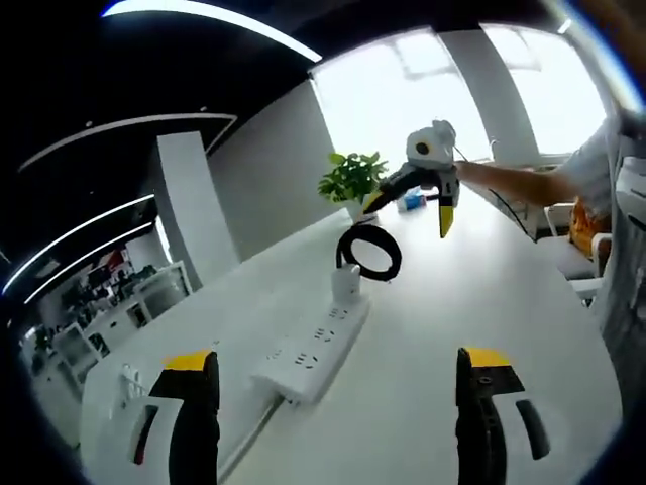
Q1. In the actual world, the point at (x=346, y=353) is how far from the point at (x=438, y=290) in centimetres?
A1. 17.0

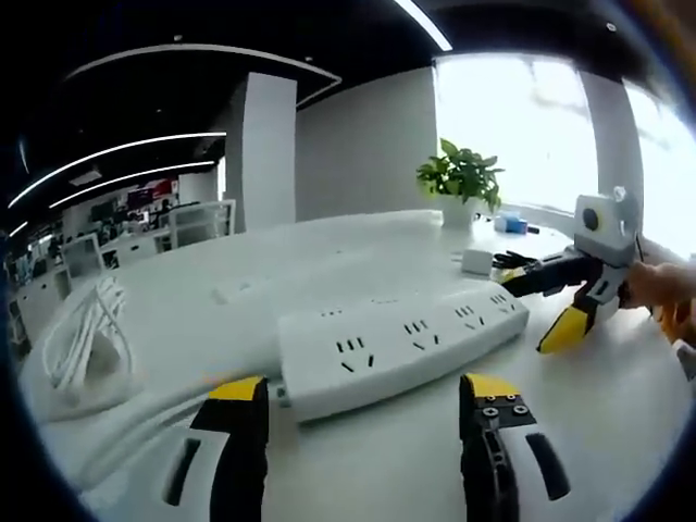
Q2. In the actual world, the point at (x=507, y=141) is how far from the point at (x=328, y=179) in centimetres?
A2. 220.6

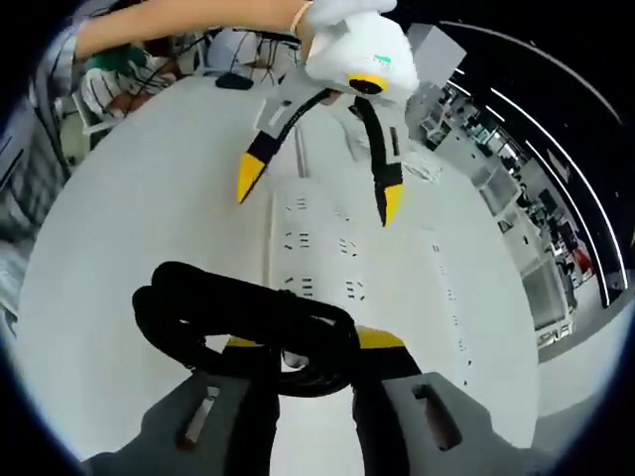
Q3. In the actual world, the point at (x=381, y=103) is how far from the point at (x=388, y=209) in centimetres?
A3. 10.3

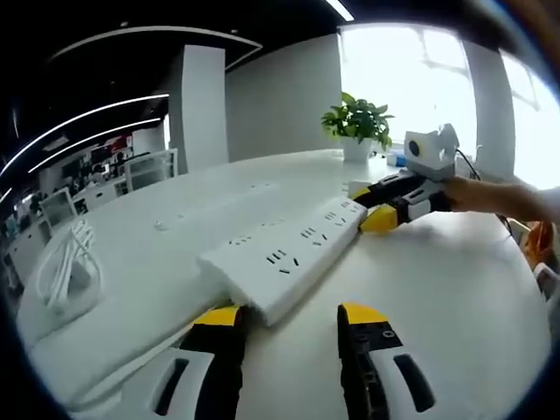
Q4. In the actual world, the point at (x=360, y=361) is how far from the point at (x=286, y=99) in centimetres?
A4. 281.7

